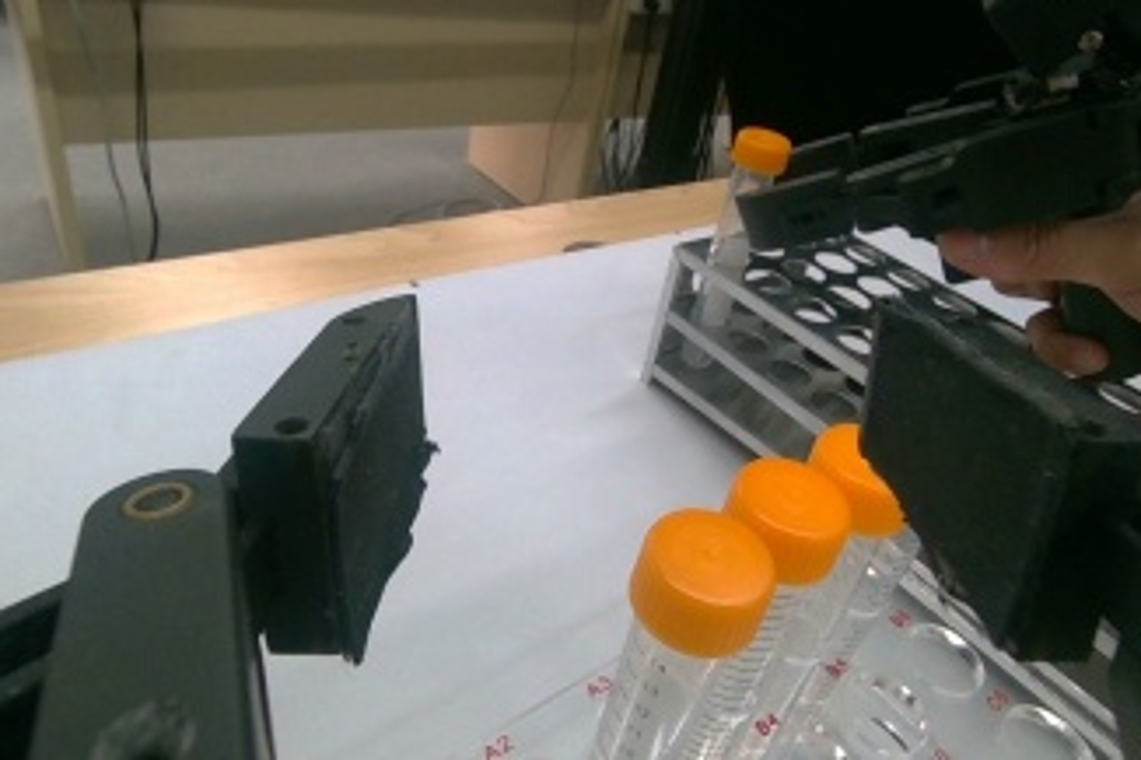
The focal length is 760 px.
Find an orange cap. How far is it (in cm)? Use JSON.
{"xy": [705, 569], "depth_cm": 11.3}
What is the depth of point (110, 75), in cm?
128.0
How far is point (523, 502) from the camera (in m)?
0.29
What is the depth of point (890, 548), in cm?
16.4
